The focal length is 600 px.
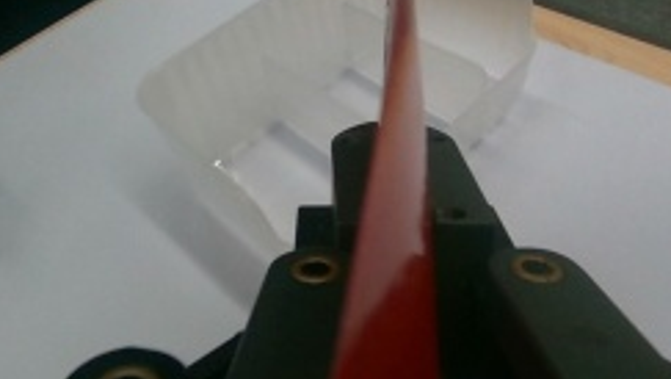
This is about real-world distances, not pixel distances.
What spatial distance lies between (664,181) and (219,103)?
285mm

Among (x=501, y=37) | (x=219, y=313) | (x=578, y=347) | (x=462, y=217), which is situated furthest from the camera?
(x=501, y=37)

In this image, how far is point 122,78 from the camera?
501 millimetres

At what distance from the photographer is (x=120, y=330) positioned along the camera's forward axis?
35.6cm

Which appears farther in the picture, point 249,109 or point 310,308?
point 249,109

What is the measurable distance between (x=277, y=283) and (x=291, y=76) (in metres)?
0.317

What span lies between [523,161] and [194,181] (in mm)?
223

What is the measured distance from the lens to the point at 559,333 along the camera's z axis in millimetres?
62

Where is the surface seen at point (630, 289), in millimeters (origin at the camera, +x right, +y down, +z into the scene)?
(160, 53, 329)

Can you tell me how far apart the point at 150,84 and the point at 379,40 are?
16.6cm

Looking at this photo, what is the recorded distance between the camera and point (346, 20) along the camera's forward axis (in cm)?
43.6

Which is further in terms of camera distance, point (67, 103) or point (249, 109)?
point (67, 103)

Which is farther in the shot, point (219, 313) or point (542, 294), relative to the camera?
point (219, 313)

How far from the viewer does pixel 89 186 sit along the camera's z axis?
16.92 inches

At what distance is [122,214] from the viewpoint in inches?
16.15

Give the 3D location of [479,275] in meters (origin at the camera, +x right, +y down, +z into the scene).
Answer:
(0.018, 0.011, 0.076)

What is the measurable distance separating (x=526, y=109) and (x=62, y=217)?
0.331 metres

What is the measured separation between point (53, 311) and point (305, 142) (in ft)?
0.629

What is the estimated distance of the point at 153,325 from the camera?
356 millimetres

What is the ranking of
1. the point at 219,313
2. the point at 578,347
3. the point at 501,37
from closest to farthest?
the point at 578,347, the point at 219,313, the point at 501,37

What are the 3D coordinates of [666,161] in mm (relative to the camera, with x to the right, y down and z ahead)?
(209, -18, 376)

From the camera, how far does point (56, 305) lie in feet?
1.222

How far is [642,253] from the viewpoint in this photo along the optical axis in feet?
1.119
